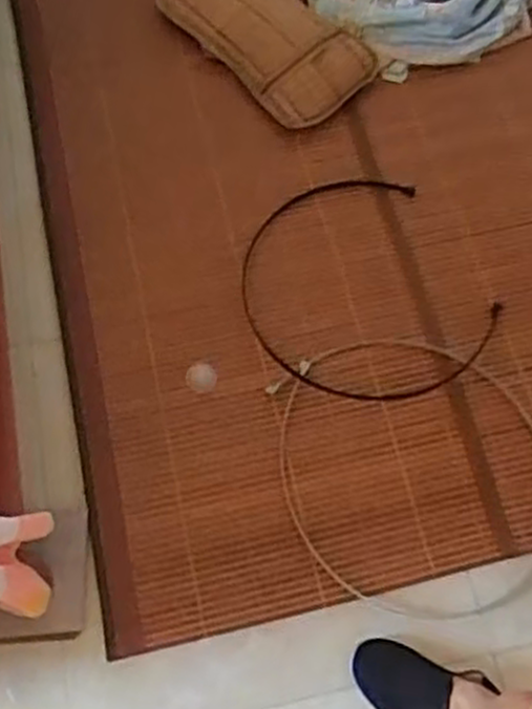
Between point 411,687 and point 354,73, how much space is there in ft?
3.376

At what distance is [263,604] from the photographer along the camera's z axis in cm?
123.3

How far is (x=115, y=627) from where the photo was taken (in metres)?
1.207

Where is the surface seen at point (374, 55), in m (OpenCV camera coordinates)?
(0.203, -0.562, 1.484)

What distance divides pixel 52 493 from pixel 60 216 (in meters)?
0.550

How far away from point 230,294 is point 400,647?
1.897ft

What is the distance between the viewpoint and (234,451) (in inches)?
51.09

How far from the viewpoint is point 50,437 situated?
1.274 meters

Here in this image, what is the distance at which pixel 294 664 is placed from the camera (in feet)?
3.952

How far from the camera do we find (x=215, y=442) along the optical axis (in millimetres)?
1305

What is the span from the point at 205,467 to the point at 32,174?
2.295 feet

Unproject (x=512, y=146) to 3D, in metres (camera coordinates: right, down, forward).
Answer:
(0.452, -0.384, 1.485)

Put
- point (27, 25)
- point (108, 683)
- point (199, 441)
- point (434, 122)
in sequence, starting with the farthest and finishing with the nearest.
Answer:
point (27, 25) → point (434, 122) → point (199, 441) → point (108, 683)

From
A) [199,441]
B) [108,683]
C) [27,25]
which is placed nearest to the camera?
[108,683]

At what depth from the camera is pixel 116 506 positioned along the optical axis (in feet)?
4.201

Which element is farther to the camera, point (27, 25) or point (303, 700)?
point (27, 25)

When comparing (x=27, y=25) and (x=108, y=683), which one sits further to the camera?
(x=27, y=25)

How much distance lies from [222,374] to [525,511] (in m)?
0.500

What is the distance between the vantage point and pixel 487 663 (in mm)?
1239

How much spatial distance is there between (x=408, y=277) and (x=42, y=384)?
2.069ft

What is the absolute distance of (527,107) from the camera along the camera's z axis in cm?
150.3

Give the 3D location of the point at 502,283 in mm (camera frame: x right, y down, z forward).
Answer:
(391, -121, 1370)
